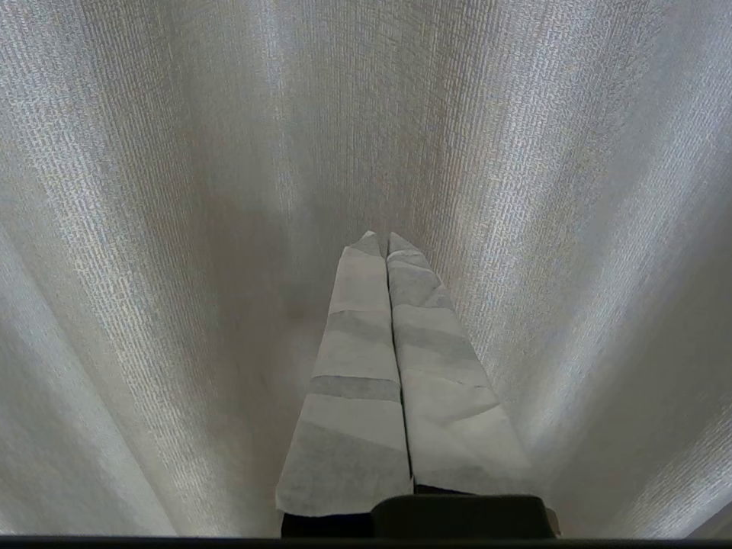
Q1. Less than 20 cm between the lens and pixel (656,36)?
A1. yes

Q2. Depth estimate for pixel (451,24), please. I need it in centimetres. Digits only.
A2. 12.7

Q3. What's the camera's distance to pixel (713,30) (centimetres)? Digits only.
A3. 13.1

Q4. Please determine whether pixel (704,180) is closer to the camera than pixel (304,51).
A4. no

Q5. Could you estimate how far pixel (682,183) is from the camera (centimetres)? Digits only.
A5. 15.5

